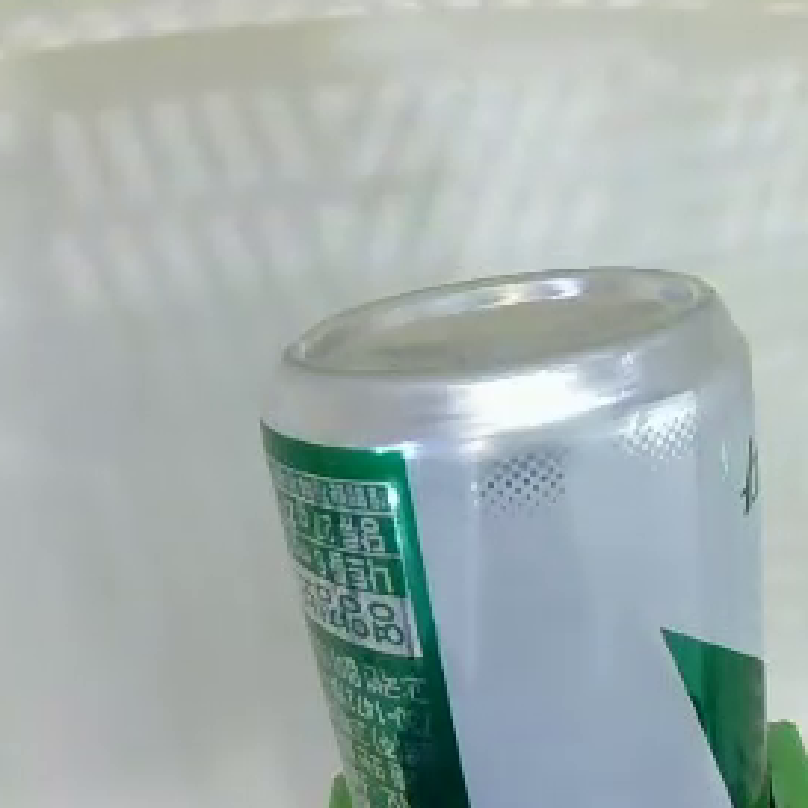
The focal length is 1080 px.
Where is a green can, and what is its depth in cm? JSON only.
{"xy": [516, 688], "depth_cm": 10.0}
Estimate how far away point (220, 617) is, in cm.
25.0
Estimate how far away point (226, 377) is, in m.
0.232
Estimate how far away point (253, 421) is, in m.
0.238
